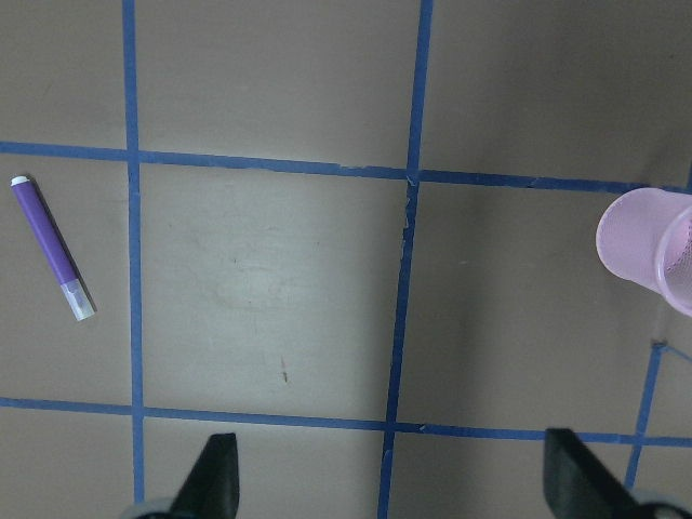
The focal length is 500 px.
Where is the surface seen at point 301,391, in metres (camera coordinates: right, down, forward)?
(-0.045, 0.123, 0.474)

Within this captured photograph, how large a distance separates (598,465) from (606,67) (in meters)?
0.391

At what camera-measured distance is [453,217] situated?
1.441ft

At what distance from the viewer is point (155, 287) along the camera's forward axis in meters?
0.453

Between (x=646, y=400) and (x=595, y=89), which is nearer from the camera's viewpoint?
(x=595, y=89)

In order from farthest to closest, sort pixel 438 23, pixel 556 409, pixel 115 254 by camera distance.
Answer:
pixel 556 409, pixel 115 254, pixel 438 23

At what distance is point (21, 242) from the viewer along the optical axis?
0.445 metres

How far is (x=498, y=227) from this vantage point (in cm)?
44.1

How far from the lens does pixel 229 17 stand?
406mm

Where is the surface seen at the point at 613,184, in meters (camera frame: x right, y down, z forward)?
(0.229, -0.067, 0.433)

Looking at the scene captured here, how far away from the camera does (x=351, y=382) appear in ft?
1.548

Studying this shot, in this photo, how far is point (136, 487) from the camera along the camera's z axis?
1.627 feet

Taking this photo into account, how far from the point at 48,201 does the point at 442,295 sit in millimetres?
358

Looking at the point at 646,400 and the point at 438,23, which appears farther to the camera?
the point at 646,400

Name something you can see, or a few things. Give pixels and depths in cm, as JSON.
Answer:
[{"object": "pen", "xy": [52, 250], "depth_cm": 43.6}]

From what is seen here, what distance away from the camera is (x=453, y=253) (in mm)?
446

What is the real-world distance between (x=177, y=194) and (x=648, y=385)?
0.467 meters

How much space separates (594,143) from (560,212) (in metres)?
0.064
